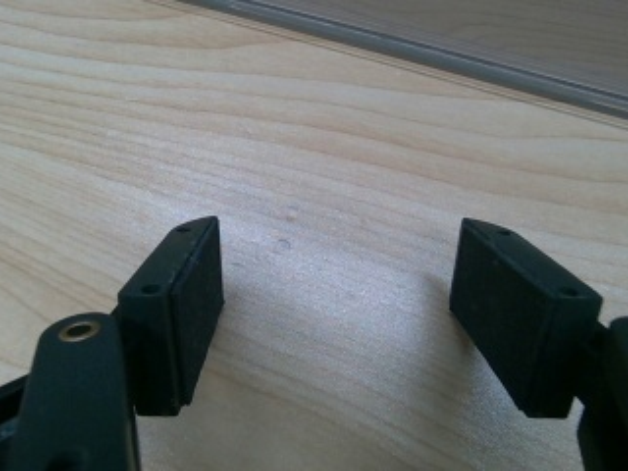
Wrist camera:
The camera's distance to the spot at (383, 373) comes out to 100 millimetres.
The camera's distance to the spot at (163, 305) comes out to 63 millimetres.
The camera's distance to the spot at (226, 246) comes out to 115 millimetres.
